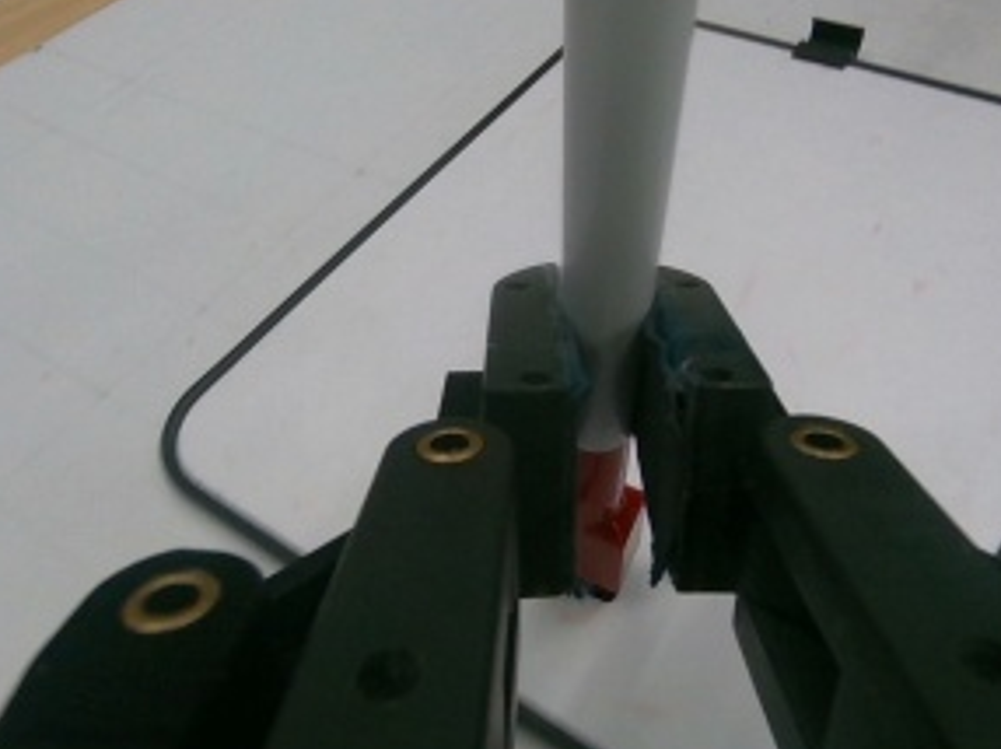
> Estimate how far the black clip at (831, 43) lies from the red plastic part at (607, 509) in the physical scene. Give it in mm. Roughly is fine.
183 millimeters
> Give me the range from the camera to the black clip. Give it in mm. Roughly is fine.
230 millimeters
